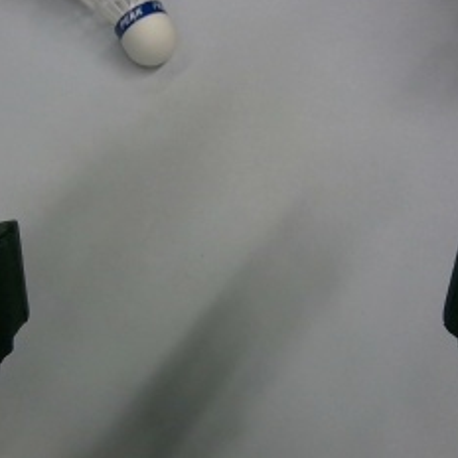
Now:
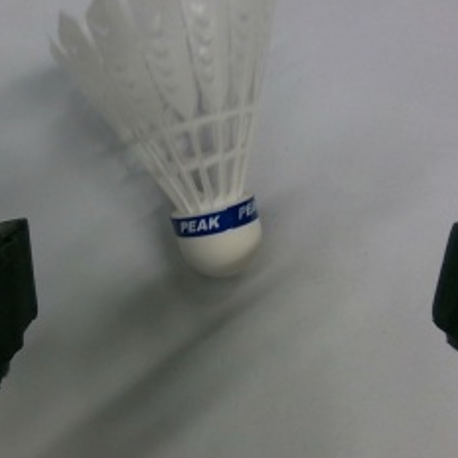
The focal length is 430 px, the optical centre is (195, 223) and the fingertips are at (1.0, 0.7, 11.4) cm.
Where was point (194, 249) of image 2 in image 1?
[130, 41]
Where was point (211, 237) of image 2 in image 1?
[139, 24]
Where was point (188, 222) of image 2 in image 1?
[123, 18]
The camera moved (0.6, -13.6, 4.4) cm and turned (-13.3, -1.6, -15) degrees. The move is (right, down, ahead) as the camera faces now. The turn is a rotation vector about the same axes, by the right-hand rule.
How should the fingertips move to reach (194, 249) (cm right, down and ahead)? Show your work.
In image 1: (130, 41)
Lens distortion: small
Without the rotation = (130, 41) rotated by (13.3, 1.6, 15) degrees = (204, -102)
Parallax in y = -102 - 249 = -351 px
Pixels from centre = -102 - 223 = -325 px
Depth = (focal length * move down - pixels from centre * move ahead) / parallax = (430 * (-13.6) - (-325) * 4.4) / (-351) = (-5848 - (-1430)) / (-351) = -4418 / (-351) = 12.6 cm
Right of the camera = (x - centre x) * depth / focal length = (194 - 195) * 12.6 / 430 = 0.0 cm
Down from the camera = (y - centre y) * depth / focal length = (249 - 223) * 12.6 / 430 = 0.8 cm
From the fingertips = (right, down, depth) - fingertips = (0.0, 0.8, 12.6) - (1.0, 0.7, 11.4) = (-1.0, 0.1, 1.2) cm
If I closed now, would that point be between the fingertips? maybe
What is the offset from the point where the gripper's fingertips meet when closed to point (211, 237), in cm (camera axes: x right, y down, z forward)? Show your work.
In image 1: (139, 24)
Lens distortion: small
Without the rotation = (139, 24) rotated by (13.3, 1.6, 15) degrees = (219, -121)
Parallax in y = -121 - 237 = -358 px
Pixels from centre = -121 - 223 = -344 px
Depth = (focal length * move down - pixels from centre * move ahead) / parallax = (430 * (-13.6) - (-344) * 4.4) / (-358) = (-5848 - (-1513.6)) / (-358) = -4334.4 / (-358) = 12.1 cm
Right of the camera = (x - centre x) * depth / focal length = (211 - 195) * 12.1 / 430 = 0.5 cm
Down from the camera = (y - centre y) * depth / focal length = (237 - 223) * 12.1 / 430 = 0.4 cm
From the fingertips = (right, down, depth) - fingertips = (0.5, 0.4, 12.1) - (1.0, 0.7, 11.4) = (-0.5, -0.3, 0.7) cm
If I closed now, would that point be between the fingertips? maybe
